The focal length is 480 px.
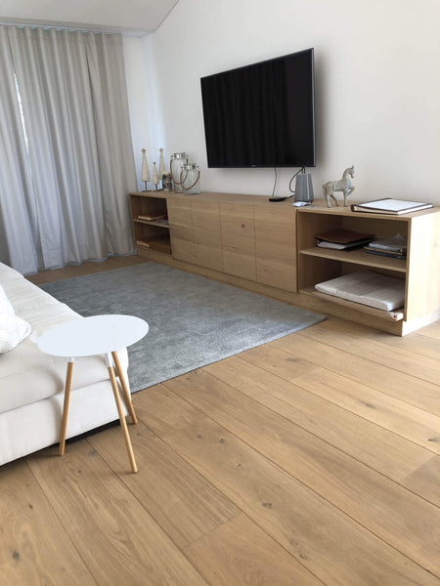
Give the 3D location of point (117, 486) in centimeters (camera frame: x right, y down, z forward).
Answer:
(-33, 62, 153)

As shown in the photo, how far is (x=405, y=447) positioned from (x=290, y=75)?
7.94 ft

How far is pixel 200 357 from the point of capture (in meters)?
2.39

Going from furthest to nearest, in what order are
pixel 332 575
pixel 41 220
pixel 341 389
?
pixel 41 220, pixel 341 389, pixel 332 575

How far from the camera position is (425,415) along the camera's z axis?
5.85 feet

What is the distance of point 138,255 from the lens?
15.9 feet

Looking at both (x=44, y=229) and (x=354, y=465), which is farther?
(x=44, y=229)

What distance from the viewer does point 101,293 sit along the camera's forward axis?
141 inches

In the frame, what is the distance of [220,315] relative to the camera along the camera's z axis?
2.96 m

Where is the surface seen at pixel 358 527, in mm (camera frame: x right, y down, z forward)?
(373, 635, 1290)

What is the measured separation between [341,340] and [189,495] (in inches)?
51.8

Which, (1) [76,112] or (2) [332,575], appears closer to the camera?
(2) [332,575]

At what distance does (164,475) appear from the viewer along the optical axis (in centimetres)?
157

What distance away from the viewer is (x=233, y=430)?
1787 mm

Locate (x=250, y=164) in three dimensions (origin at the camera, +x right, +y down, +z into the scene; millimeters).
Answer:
(231, -966, 3590)

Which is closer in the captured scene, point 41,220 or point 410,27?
point 410,27

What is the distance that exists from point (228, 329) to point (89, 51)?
3.14 m

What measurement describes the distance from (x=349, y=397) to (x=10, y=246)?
11.1 ft

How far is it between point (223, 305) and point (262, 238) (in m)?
0.51

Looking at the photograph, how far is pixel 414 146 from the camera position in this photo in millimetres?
2631

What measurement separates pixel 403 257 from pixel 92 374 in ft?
5.53

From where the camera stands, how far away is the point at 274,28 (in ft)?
10.8

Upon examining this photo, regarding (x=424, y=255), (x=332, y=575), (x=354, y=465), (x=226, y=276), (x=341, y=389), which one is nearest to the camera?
(x=332, y=575)
